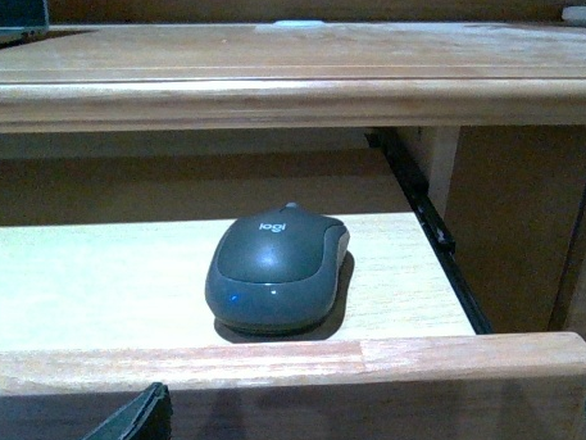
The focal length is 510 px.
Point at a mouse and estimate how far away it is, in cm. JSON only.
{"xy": [276, 263], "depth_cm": 22.0}
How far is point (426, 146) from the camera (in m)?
0.342
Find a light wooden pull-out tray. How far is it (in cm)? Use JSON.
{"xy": [54, 317], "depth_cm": 23.4}
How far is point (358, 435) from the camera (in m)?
0.170
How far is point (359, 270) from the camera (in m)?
0.269
